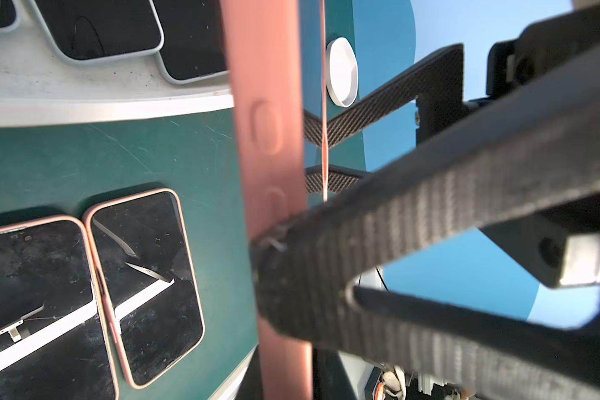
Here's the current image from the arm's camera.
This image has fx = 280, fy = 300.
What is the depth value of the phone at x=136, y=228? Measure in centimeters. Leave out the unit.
23.1
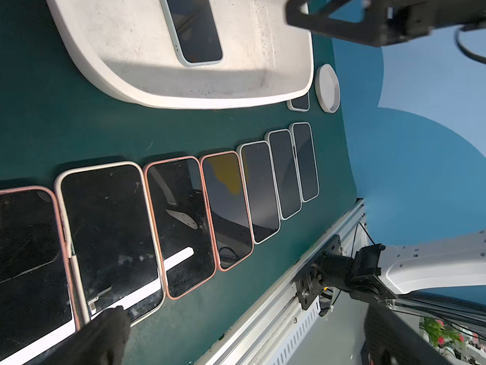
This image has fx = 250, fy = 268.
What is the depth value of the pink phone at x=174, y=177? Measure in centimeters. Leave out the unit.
29.2
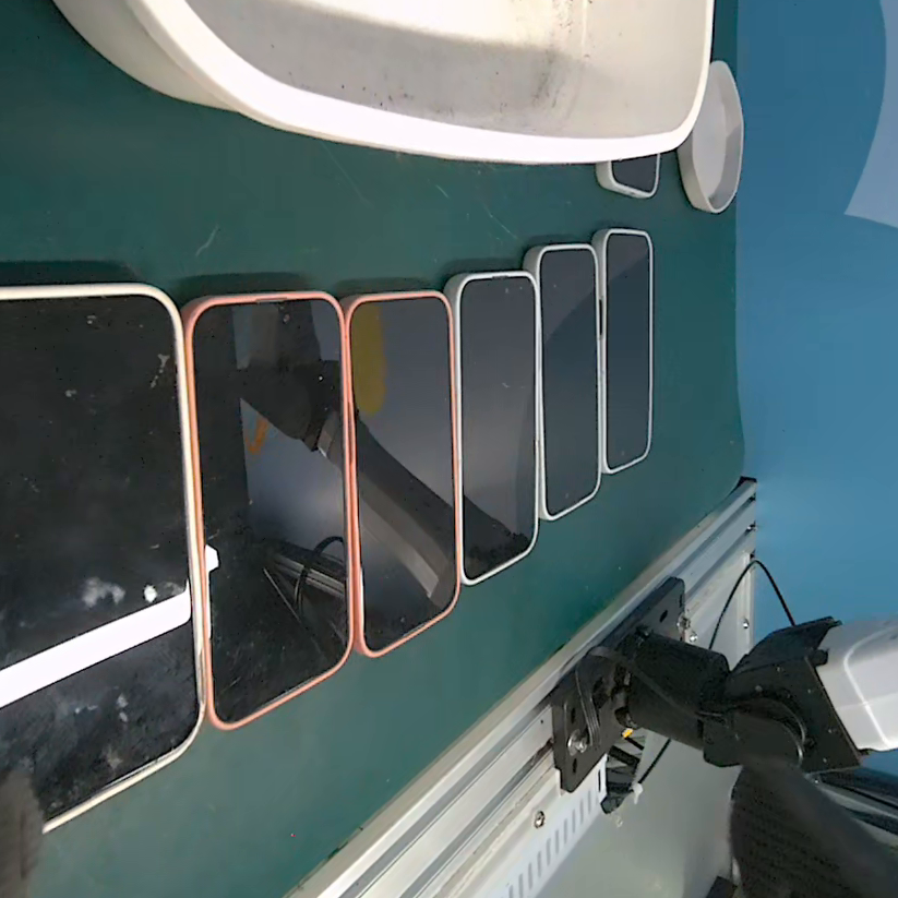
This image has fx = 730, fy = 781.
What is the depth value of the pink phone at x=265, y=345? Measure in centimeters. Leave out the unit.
27.2
